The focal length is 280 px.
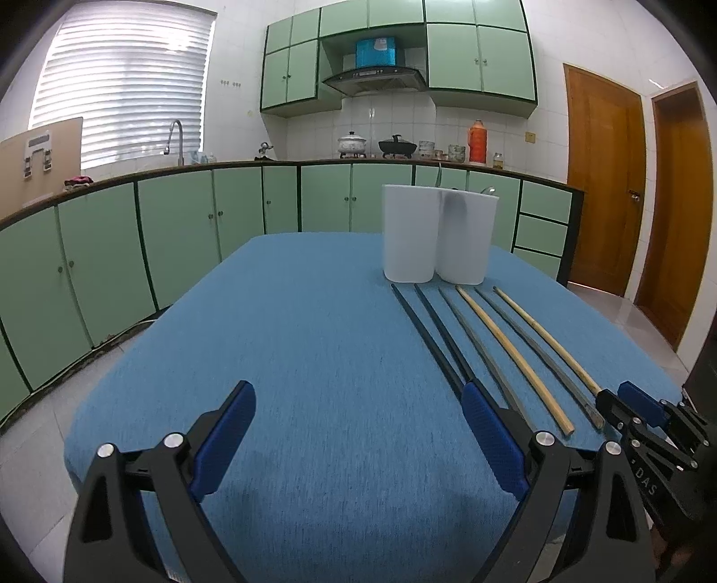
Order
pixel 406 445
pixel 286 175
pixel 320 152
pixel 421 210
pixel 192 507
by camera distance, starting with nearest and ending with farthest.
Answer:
1. pixel 192 507
2. pixel 406 445
3. pixel 421 210
4. pixel 286 175
5. pixel 320 152

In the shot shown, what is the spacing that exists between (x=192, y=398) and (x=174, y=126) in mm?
2026

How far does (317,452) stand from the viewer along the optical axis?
13.1 centimetres

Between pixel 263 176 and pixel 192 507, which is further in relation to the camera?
pixel 263 176

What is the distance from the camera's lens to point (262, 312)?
26.5cm

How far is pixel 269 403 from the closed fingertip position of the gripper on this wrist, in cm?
6.8

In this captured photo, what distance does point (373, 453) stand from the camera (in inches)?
5.20

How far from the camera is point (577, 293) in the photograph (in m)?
1.692

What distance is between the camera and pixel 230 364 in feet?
0.626

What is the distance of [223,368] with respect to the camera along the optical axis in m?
0.186

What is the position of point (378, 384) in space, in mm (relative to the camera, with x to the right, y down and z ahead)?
(14, 53, 181)

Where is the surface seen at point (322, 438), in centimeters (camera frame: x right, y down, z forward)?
(-2.0, 7.4, 13.9)

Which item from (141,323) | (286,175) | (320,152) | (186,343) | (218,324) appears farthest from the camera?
(320,152)

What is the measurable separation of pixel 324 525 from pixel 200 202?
5.248 feet

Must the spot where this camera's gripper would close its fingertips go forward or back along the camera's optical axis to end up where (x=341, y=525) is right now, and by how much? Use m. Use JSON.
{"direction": "back", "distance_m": 0.037}

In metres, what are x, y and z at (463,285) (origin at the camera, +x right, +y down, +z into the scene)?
(0.142, -0.027, 0.350)

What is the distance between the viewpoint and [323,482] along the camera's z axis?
11.4 centimetres

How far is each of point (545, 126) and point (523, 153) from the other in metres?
0.348

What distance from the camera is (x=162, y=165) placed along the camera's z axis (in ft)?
4.380

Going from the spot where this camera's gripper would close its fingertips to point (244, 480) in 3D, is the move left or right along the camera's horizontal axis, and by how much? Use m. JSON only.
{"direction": "left", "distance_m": 0.056}

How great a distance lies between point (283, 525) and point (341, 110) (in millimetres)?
2828

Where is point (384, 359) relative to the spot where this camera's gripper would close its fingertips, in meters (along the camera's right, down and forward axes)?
(0.020, 0.006, 0.076)

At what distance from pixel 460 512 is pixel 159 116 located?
7.420 feet

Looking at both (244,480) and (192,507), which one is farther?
(244,480)

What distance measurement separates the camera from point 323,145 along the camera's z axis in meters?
2.359

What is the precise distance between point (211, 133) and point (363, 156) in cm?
127.8
